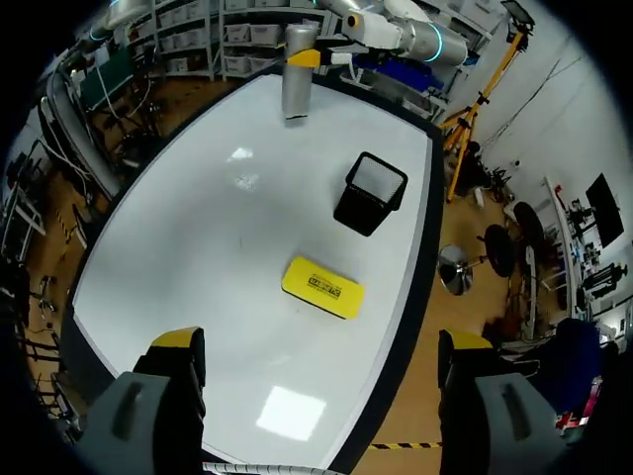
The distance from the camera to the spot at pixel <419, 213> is 0.39 metres.
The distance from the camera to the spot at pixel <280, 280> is 0.29 metres.
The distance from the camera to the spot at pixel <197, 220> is 0.30 metres.
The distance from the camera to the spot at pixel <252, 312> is 0.27 metres.
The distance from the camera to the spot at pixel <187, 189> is 0.32 metres.
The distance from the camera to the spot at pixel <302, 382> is 0.24 metres.
